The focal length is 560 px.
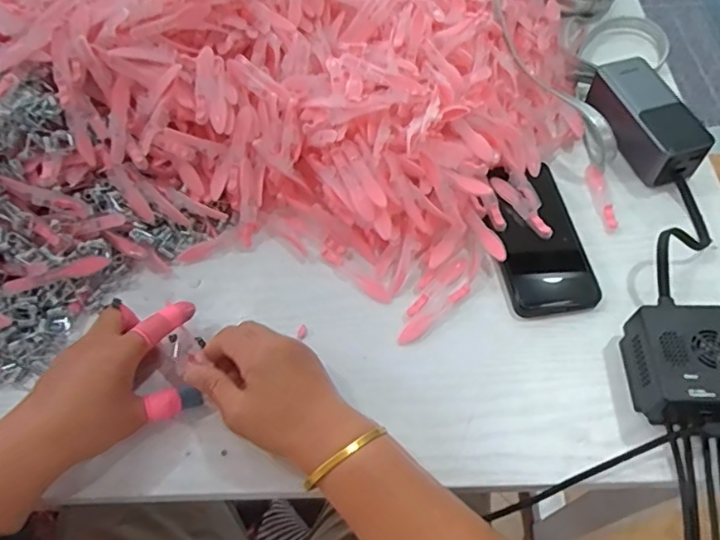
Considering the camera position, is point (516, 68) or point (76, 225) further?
point (516, 68)

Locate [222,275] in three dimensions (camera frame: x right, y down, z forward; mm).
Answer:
(-121, 5, 498)

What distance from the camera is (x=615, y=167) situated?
0.550 m

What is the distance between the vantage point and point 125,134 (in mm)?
492

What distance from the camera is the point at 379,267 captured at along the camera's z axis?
1.618 feet

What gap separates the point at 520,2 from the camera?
0.632m

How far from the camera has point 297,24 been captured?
61.4 cm

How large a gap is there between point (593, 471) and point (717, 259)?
0.237m

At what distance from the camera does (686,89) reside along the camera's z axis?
171.1 centimetres

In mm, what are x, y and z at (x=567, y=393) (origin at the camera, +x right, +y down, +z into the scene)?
(161, 96, 432)

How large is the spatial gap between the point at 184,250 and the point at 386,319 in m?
0.193

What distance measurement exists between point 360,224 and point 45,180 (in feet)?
0.843

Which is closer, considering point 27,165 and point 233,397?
point 233,397

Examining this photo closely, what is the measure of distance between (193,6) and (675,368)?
0.515 m

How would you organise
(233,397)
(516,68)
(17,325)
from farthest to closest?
(516,68), (17,325), (233,397)

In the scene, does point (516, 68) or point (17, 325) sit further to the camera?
point (516, 68)

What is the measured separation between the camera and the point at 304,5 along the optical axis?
632 millimetres

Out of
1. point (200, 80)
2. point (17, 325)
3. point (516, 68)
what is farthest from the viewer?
point (516, 68)

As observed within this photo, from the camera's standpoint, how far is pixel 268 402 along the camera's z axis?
1.216 feet

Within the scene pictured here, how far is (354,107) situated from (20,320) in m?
0.325

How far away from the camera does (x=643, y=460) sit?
402mm

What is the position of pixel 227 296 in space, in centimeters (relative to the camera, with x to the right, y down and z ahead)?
(-11.3, 2.2, 48.3)

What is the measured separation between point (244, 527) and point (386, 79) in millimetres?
514
